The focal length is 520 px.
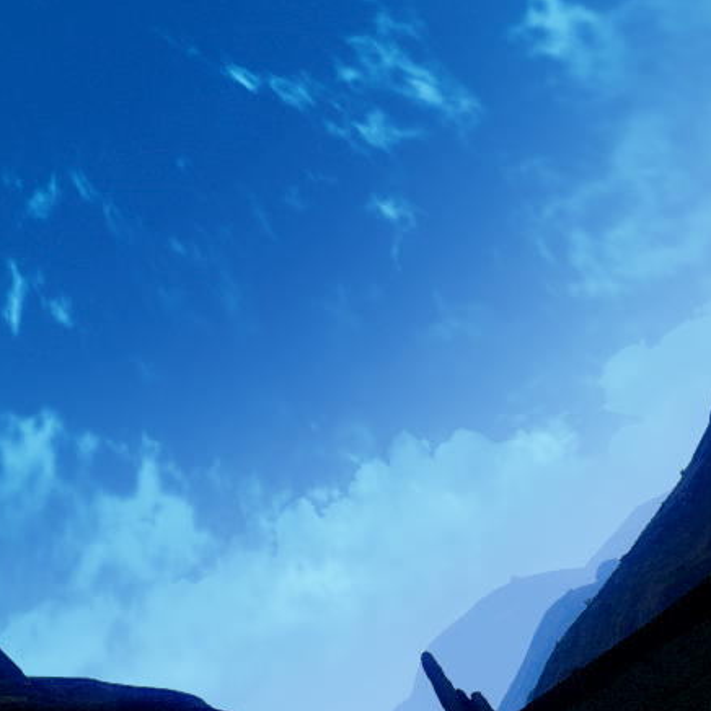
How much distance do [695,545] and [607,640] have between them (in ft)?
25.5

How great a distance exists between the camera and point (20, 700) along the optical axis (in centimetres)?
1038

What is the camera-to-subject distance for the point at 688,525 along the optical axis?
117 ft

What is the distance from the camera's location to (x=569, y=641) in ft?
135

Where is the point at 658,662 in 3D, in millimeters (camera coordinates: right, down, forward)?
(1984, 2036, 3574)

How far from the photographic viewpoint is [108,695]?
840 inches

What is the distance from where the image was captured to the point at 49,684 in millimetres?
19284

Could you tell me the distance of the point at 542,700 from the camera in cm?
384

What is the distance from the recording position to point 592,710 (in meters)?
3.67

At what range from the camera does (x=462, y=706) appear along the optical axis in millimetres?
10868

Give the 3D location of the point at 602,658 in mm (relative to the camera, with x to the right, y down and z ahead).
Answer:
(1702, 2108, 3737)

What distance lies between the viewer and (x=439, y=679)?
440 inches

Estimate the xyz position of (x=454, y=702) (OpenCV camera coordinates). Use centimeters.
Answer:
(199, 717, 1089)
